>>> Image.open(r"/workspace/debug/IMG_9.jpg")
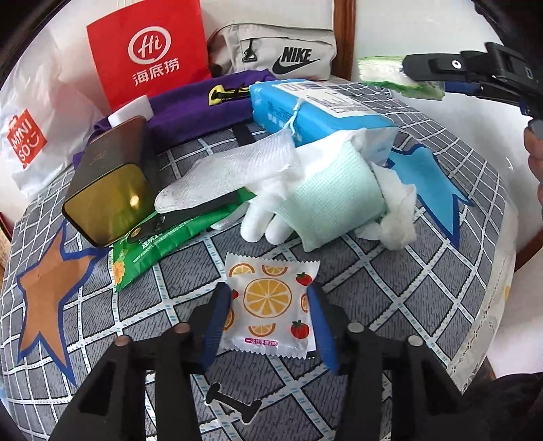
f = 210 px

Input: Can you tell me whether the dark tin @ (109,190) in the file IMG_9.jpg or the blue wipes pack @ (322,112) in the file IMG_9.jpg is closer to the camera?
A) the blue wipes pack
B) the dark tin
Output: B) the dark tin
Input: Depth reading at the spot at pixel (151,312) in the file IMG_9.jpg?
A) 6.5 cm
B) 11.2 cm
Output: B) 11.2 cm
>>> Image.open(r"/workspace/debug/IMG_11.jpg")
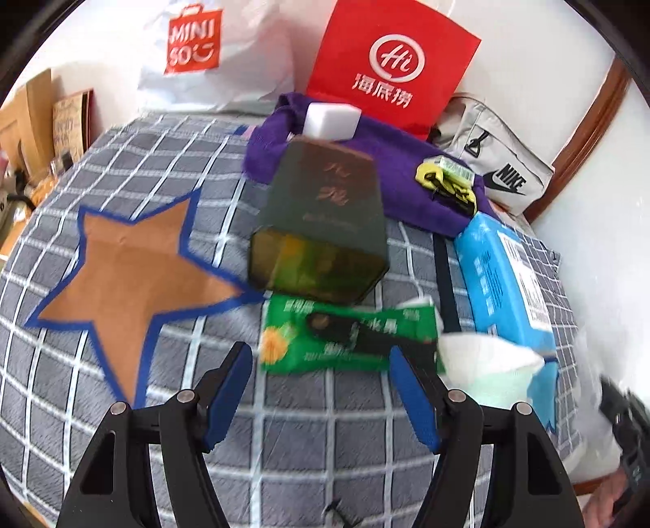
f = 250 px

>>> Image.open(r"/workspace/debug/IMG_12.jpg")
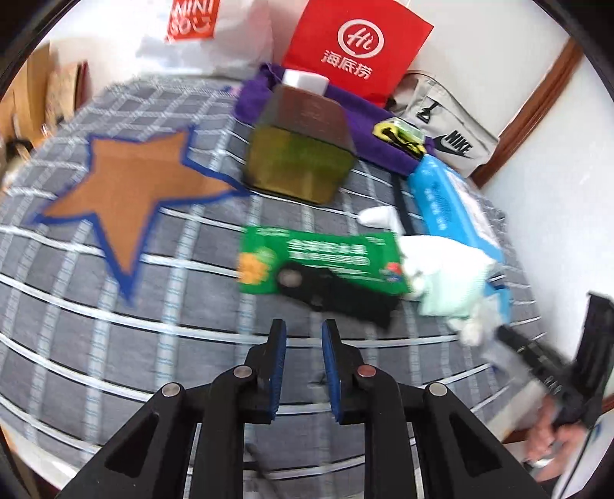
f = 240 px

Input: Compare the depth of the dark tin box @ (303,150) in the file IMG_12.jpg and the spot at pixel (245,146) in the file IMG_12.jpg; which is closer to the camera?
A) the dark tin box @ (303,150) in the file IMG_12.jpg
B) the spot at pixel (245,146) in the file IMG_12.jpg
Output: A) the dark tin box @ (303,150) in the file IMG_12.jpg
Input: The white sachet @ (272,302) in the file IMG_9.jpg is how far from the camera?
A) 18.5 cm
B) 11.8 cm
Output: B) 11.8 cm
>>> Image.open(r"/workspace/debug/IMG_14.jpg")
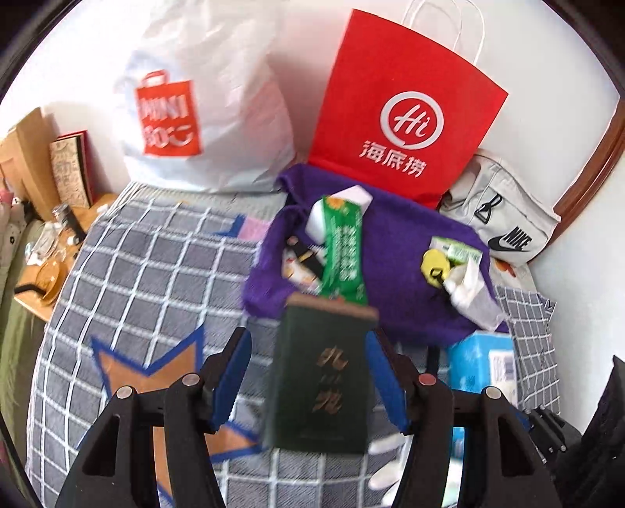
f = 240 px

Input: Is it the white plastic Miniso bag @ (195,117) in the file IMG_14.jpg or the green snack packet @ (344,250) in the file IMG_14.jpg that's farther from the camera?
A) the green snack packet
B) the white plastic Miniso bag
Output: A) the green snack packet
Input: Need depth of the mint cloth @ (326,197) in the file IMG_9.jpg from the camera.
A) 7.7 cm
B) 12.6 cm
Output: B) 12.6 cm
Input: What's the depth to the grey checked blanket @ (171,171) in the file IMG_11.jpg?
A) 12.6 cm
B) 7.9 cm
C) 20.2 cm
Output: C) 20.2 cm
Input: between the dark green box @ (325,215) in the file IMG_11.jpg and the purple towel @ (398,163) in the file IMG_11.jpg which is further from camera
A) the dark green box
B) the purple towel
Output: B) the purple towel
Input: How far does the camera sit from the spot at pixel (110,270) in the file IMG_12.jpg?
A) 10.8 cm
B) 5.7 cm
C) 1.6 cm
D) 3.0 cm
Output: A) 10.8 cm
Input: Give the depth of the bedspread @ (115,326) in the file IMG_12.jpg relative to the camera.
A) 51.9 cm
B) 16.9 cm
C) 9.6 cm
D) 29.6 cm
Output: C) 9.6 cm
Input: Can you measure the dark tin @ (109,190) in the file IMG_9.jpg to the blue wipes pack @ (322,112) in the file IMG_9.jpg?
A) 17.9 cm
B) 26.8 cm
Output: A) 17.9 cm
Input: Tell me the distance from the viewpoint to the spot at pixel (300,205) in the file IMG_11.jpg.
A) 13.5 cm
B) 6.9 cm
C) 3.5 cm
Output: A) 13.5 cm
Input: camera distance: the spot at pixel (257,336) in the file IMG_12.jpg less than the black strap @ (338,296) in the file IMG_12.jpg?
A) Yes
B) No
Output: A) Yes
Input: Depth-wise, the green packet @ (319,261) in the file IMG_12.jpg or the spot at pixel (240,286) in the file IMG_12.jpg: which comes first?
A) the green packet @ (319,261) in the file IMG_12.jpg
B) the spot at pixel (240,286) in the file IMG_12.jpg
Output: B) the spot at pixel (240,286) in the file IMG_12.jpg
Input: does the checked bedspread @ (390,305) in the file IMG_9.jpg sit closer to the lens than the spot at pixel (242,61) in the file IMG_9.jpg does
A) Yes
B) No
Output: A) Yes
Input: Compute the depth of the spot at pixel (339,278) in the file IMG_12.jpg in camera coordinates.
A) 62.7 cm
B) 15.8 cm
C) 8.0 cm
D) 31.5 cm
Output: B) 15.8 cm
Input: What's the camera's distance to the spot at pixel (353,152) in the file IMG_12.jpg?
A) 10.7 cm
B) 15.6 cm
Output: B) 15.6 cm
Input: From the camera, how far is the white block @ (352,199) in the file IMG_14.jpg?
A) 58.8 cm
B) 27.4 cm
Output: B) 27.4 cm
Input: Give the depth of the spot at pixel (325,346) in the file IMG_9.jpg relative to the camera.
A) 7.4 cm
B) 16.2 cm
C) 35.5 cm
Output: A) 7.4 cm
